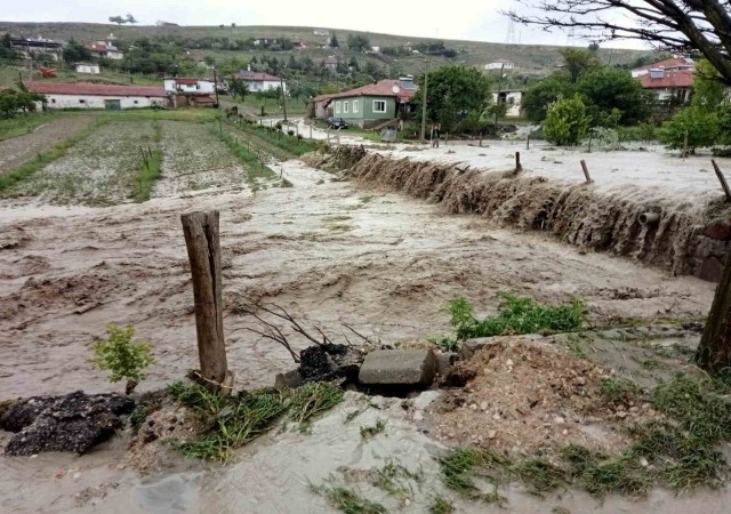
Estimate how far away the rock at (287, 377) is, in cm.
539.5
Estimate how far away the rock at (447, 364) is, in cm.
540.6
